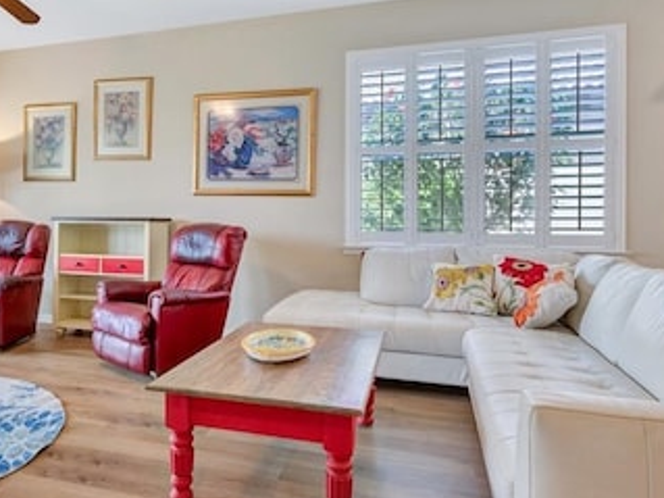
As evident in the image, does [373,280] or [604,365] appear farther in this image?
[373,280]

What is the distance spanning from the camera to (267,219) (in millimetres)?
4337

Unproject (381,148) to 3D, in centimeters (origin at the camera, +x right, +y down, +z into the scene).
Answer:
(34, -78, 415)

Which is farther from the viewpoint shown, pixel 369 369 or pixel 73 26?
pixel 73 26

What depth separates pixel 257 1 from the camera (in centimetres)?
388

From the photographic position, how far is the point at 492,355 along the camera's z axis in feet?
8.52

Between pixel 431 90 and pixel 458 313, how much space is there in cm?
166

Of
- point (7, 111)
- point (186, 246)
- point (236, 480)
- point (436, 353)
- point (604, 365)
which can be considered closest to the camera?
point (236, 480)

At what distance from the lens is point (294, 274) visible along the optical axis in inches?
171

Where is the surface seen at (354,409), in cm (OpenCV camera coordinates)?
(5, 50, 177)

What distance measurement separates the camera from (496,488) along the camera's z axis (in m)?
1.81

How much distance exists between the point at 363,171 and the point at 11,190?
134 inches

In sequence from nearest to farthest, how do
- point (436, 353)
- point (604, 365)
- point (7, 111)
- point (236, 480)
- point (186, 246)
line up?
point (236, 480)
point (604, 365)
point (436, 353)
point (186, 246)
point (7, 111)

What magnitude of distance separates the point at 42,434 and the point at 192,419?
3.25 ft

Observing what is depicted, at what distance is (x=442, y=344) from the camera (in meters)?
3.26

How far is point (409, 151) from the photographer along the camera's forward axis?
411cm

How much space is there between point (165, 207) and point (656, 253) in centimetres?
359

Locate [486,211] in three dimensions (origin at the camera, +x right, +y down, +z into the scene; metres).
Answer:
(1.04, -0.29, 4.07)

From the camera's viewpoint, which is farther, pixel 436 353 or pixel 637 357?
pixel 436 353

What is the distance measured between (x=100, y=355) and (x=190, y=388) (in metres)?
1.97

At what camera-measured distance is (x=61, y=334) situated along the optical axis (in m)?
4.29

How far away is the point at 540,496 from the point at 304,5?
3730mm

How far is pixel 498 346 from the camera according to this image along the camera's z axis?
2732mm
